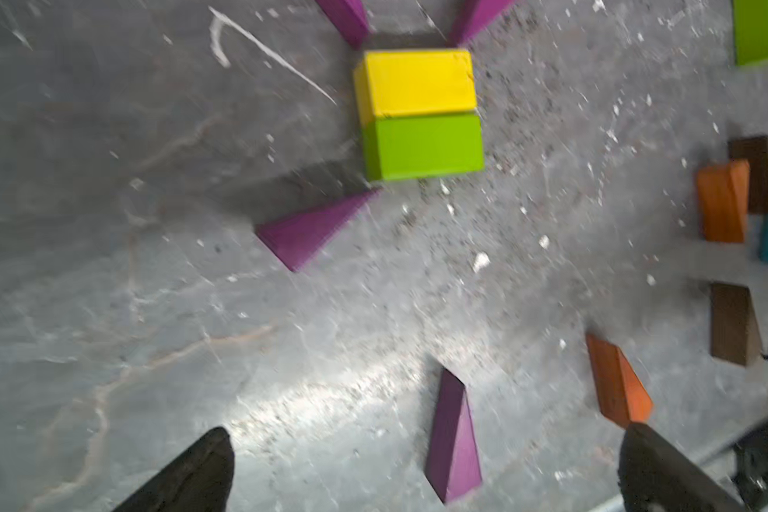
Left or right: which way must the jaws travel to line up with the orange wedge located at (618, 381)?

Right.

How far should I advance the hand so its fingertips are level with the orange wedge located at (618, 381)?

13.5 cm.

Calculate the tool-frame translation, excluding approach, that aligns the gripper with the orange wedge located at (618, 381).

13.4 cm right and 12.0 cm down.

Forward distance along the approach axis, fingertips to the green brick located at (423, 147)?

13.7 cm.

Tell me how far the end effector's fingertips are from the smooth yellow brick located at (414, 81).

16.0 cm.

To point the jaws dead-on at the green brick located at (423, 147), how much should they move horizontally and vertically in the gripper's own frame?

0.1 cm left and 3.3 cm up.

